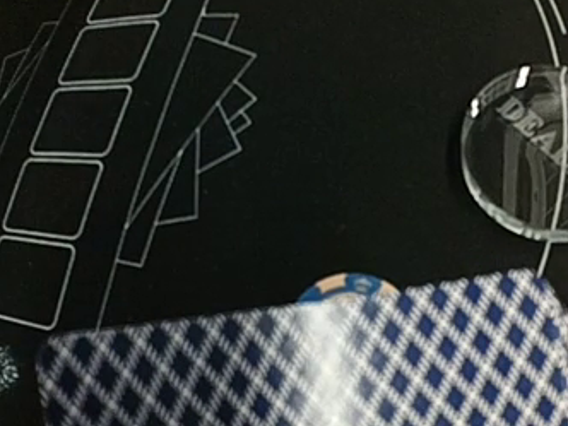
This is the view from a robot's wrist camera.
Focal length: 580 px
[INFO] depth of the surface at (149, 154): 9 inches
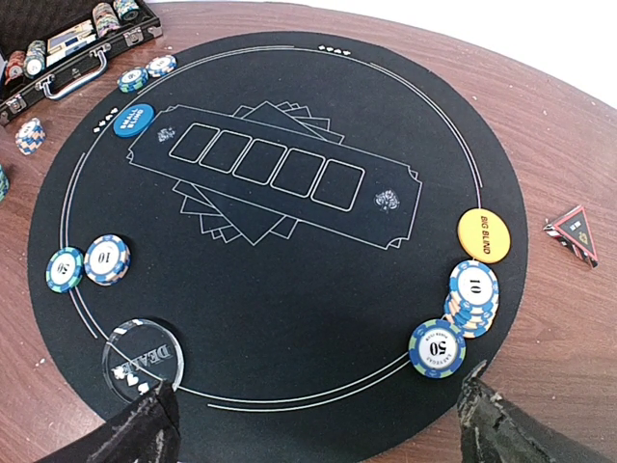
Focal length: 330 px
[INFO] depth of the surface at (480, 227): 10 inches
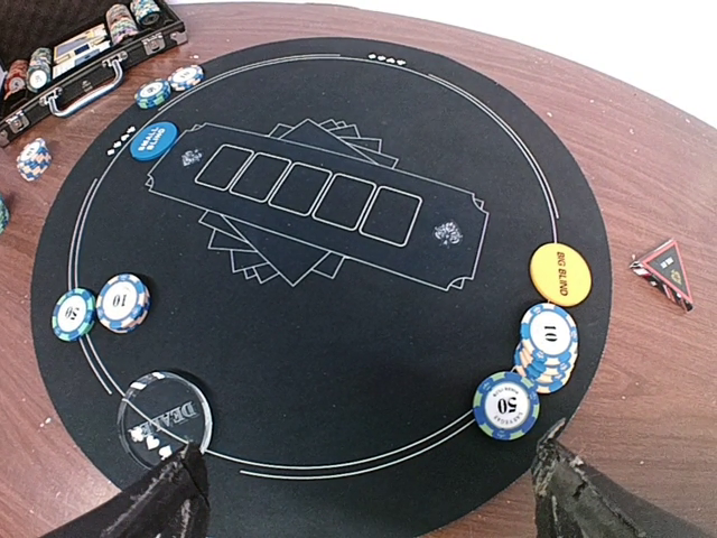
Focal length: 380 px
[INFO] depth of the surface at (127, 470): 7 inches
